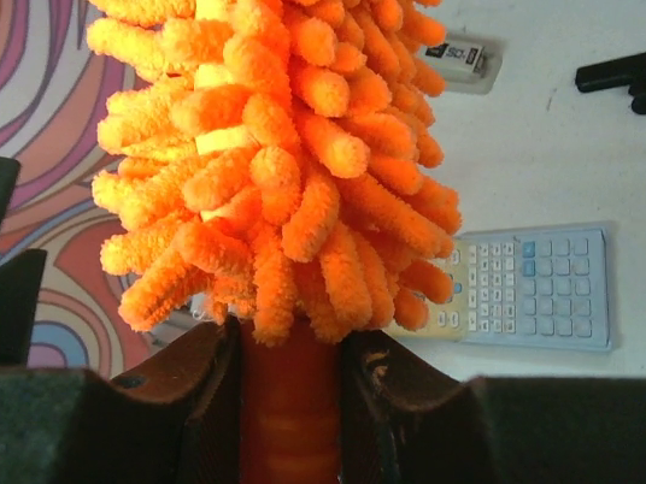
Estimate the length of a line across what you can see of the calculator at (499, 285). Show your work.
Real span ≈ 8.0 cm
Edge pixels: (499, 231), (499, 344)
Span in pixels = 344 - 231 = 113 px
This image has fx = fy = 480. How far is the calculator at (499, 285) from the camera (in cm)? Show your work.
Distance from the camera = focal length · real span / span in pixels = 480 · 8.0 / 113 = 34.0 cm
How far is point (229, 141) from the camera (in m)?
0.09
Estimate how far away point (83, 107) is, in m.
0.53
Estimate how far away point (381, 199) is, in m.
0.10
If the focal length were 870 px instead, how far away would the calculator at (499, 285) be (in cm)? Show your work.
Distance from the camera = focal length · real span / span in pixels = 870 · 8.0 / 113 = 61.6 cm
